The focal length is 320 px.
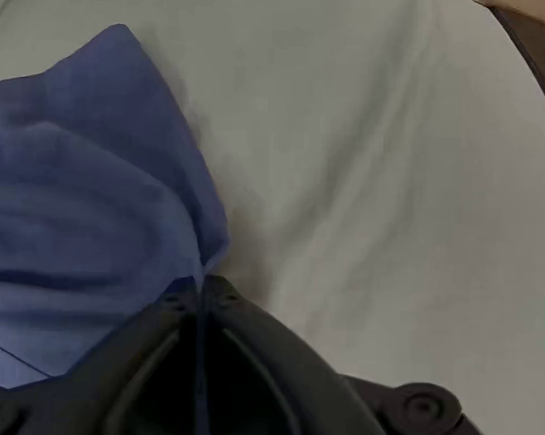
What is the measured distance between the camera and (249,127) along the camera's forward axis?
13.7 cm

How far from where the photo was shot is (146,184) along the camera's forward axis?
12.4 centimetres

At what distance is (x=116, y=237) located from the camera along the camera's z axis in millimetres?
120

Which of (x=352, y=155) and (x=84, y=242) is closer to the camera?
(x=84, y=242)

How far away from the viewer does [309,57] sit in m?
0.15

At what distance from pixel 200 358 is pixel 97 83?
130 millimetres

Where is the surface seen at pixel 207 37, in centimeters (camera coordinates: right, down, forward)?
(-3.1, -9.5, 14.5)

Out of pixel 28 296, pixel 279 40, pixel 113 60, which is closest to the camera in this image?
pixel 28 296

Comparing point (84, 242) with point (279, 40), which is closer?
point (84, 242)

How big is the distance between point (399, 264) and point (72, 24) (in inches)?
8.49

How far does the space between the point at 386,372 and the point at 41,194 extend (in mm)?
168

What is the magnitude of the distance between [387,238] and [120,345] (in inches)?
4.44

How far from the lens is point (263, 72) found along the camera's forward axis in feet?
0.48

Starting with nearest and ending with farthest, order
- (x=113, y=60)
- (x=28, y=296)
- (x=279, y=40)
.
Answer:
(x=28, y=296) → (x=113, y=60) → (x=279, y=40)

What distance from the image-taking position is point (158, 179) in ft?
0.41

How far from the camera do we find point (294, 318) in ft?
0.41

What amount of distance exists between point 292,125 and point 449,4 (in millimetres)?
198

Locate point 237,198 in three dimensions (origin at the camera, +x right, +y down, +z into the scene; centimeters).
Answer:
(-1.4, -0.8, 12.9)

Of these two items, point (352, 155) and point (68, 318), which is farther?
point (352, 155)

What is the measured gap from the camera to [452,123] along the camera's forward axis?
0.16 metres

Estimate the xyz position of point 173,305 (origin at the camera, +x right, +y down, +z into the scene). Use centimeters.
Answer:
(-2.7, 2.6, 8.8)

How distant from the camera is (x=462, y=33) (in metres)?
0.19
